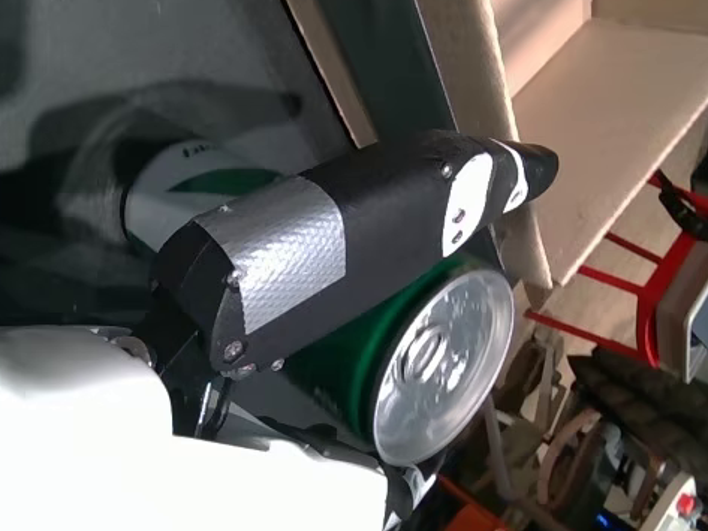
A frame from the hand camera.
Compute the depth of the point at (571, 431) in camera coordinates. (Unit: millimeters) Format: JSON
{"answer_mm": 2186}

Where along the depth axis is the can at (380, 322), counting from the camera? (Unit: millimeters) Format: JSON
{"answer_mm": 125}

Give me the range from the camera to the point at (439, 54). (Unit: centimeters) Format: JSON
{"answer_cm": 18.1}

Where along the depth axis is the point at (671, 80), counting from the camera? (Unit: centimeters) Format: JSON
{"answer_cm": 30.5}

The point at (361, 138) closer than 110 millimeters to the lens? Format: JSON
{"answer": false}

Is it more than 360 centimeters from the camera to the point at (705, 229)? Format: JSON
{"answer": false}

